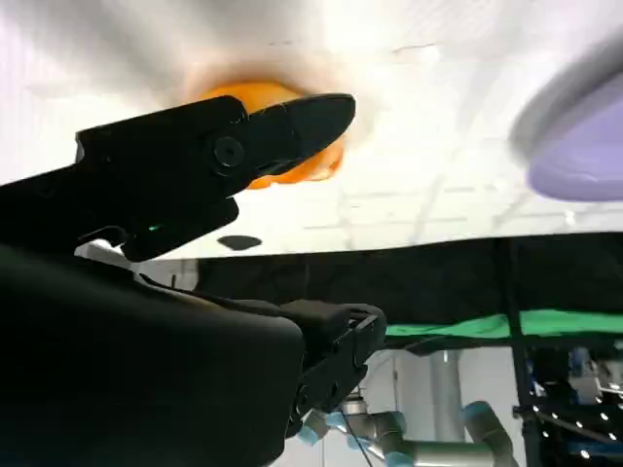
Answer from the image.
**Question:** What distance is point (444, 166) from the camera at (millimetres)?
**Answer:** Close to 313 millimetres.

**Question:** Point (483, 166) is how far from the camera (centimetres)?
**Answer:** Maybe 31.4 centimetres.

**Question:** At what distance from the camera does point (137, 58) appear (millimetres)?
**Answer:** It's about 186 millimetres away.

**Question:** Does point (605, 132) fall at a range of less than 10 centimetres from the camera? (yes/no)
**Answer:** No

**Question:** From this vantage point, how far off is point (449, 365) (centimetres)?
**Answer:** Looks like 171.5 centimetres.

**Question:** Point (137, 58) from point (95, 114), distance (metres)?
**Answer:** It's about 0.061 metres.

